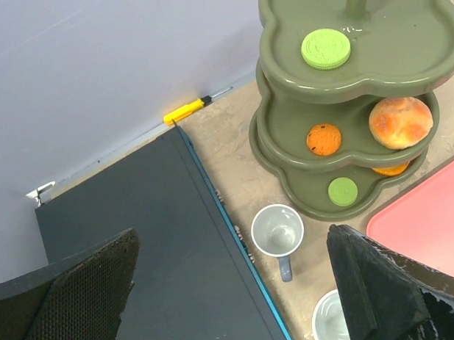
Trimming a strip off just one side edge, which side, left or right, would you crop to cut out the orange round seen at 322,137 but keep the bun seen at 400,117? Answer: left
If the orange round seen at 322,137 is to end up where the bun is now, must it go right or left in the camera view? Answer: right
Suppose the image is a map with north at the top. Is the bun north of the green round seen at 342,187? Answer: yes
